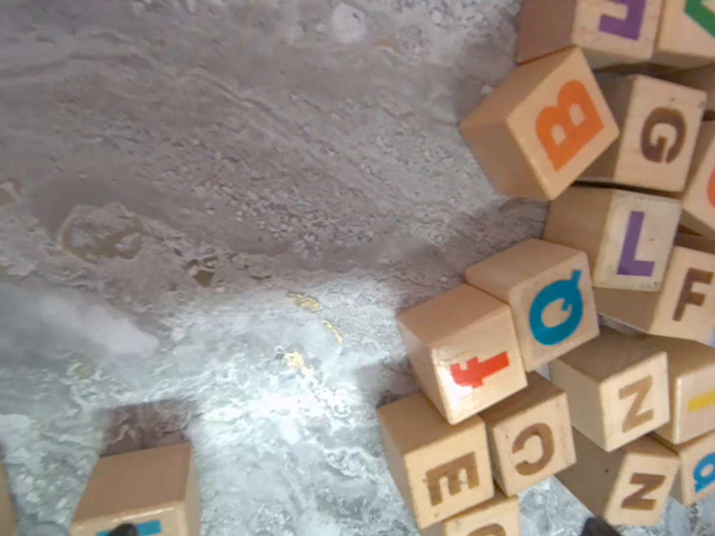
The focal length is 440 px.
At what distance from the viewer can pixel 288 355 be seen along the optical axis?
0.501ft

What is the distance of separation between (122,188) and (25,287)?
38 mm

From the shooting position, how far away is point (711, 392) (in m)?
0.17

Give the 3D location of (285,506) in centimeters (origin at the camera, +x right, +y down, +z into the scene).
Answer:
(-2.7, 8.5, 16.4)

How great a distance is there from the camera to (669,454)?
17.2 cm

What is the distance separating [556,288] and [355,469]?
97 mm

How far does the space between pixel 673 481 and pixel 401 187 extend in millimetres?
166

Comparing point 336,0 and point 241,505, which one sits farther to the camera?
point 241,505

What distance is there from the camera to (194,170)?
0.13 metres

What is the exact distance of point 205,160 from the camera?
13.5cm

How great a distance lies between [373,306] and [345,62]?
0.246ft

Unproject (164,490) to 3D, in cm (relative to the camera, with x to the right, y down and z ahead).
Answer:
(-5.6, 6.1, 12.6)

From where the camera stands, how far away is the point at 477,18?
5.84 inches

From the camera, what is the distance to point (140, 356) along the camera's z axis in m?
0.14

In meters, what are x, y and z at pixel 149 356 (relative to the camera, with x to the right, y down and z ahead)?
(-0.066, 0.027, 0.141)

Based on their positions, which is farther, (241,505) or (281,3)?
(241,505)

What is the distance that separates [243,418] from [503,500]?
0.10m

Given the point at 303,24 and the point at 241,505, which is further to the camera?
the point at 241,505

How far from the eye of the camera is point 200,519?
15.3cm

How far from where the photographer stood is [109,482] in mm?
130

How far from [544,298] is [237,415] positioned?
0.358 ft
